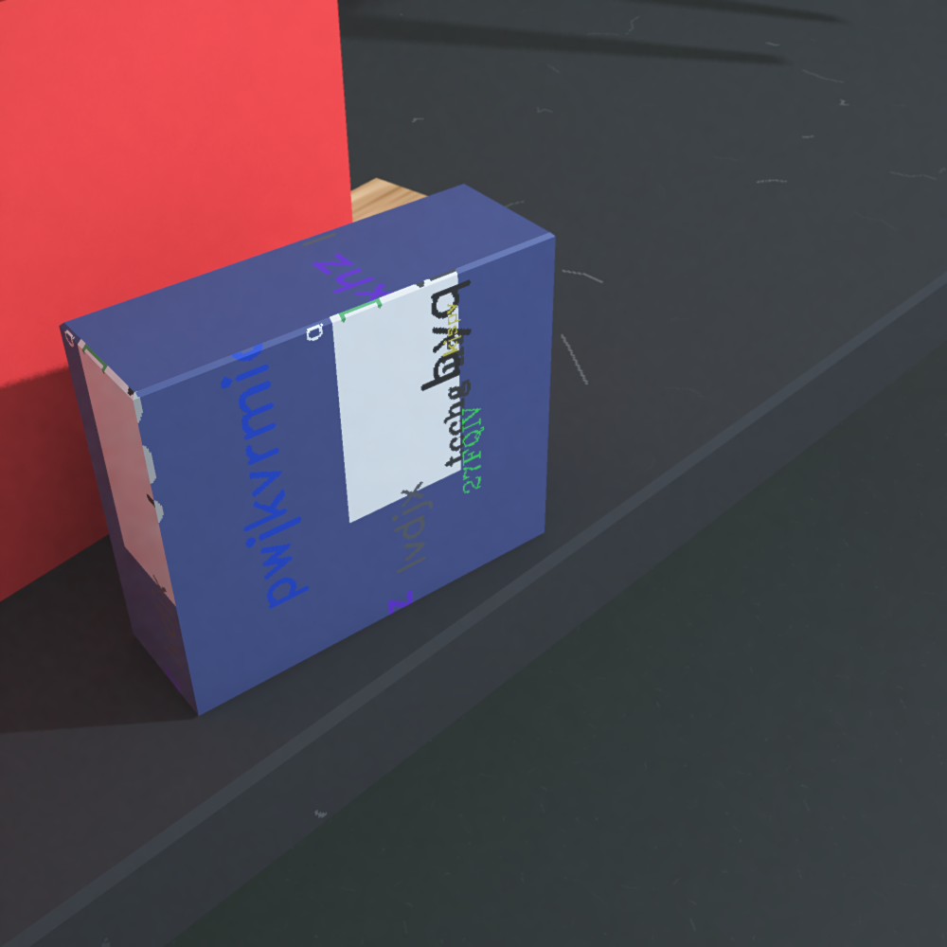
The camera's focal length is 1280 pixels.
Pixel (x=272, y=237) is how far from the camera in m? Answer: 0.301 m from the camera.
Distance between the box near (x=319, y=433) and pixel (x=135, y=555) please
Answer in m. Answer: I get 0.044 m.
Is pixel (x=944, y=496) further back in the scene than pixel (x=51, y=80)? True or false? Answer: True.
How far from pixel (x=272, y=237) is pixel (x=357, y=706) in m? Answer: Roughly 0.114 m.
